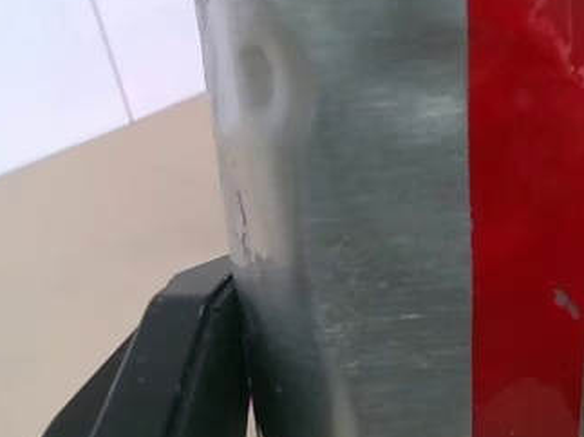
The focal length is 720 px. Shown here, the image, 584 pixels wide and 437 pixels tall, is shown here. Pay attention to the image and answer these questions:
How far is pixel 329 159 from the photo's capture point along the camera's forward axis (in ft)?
0.206

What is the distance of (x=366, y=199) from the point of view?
0.206ft

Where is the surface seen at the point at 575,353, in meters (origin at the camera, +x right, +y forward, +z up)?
(0.027, 0.066, -0.013)

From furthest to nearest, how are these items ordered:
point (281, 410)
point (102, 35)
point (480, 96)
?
point (102, 35) > point (281, 410) > point (480, 96)

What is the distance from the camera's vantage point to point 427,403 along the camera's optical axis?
69mm

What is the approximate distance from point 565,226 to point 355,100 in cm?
2.1

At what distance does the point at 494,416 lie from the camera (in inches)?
2.68

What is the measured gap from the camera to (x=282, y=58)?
0.063m

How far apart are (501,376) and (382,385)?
0.012 m

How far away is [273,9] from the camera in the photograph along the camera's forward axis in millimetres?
62

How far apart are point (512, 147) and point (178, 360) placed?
0.038 meters

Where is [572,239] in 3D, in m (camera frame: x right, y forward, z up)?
(0.025, 0.061, -0.002)

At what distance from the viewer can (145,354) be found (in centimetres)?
7.4

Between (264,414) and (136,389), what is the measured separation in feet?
0.070

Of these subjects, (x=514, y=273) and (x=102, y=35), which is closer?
(x=514, y=273)

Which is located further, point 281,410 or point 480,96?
point 281,410

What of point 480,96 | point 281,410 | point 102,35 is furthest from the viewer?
point 102,35

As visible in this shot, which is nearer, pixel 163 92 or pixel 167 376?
pixel 167 376

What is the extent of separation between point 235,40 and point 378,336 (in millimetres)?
30

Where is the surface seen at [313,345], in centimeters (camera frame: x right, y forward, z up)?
(0.2, 7.1, -1.3)

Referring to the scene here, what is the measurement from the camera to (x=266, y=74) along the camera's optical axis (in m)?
0.064

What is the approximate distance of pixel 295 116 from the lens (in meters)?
0.063
